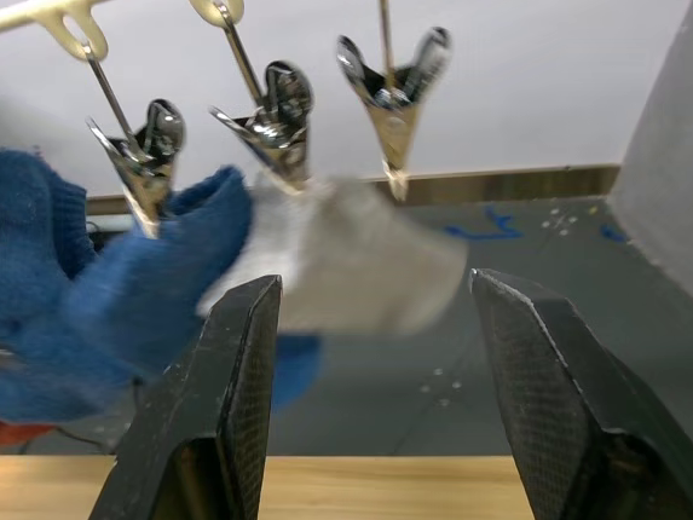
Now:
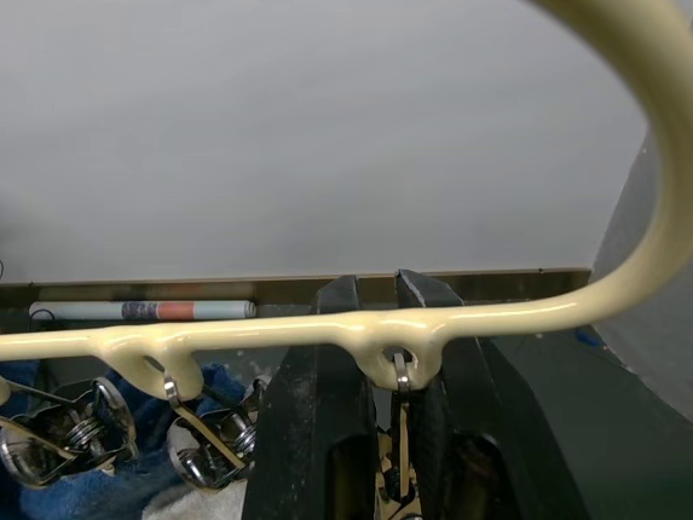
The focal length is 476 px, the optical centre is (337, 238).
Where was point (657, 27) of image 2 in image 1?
out of view
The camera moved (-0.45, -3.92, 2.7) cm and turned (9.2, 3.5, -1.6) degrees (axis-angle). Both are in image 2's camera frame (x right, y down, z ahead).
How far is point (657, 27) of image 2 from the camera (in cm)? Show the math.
In image 1: out of view, so can't triangulate
Depth ≈ 5.3 cm
